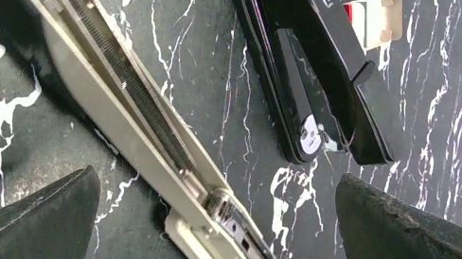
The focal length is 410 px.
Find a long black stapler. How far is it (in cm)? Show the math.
Position in the image: (326, 92)
Edges: (256, 69), (355, 35)
Apparent size = √((355 − 256)² + (69 − 35)²) = 105 px
True size ≈ 5.9 cm
Depth = focal length × true size / apparent size = 410 × 5.9 / 105 = 23.0 cm
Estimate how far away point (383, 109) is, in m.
0.233
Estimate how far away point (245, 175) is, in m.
0.258
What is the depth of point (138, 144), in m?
0.170
